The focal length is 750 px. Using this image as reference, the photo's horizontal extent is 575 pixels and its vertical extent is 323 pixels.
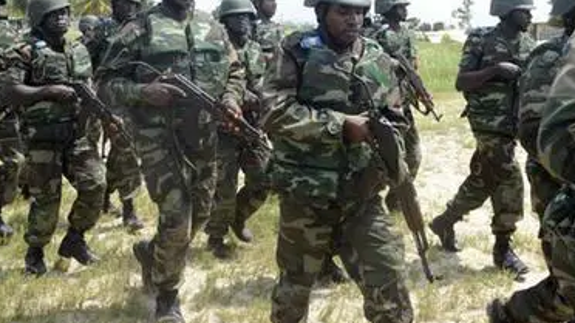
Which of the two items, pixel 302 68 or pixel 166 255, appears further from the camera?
pixel 166 255

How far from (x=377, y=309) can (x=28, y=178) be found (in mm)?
3283

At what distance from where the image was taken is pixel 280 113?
3554 mm

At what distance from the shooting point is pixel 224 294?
5.40m

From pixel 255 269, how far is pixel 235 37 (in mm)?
2348

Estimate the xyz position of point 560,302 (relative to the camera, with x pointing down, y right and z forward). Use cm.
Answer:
(67, 130, 359)

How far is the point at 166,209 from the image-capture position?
4.68 m

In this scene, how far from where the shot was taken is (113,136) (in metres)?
5.71

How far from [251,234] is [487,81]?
8.37 ft

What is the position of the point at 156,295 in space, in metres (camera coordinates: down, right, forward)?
(0.90, -0.88, 5.04)

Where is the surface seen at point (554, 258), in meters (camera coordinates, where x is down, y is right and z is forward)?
(0.36, 0.98, 2.76)

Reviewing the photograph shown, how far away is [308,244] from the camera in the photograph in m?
3.72

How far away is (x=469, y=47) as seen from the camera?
5774mm

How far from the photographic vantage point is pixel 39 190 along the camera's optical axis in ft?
18.4

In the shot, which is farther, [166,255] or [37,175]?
[37,175]

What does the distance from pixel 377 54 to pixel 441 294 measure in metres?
2.21

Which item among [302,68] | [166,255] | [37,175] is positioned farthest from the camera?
[37,175]

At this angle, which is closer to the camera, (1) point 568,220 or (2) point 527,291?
(1) point 568,220

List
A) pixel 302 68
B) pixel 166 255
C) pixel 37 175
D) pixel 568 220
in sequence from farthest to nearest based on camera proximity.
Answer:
1. pixel 37 175
2. pixel 166 255
3. pixel 302 68
4. pixel 568 220

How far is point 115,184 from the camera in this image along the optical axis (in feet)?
24.5

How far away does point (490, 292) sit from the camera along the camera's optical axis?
5.30 m

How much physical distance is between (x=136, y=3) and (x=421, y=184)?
4.23 metres

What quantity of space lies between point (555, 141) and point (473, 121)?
3.42 metres
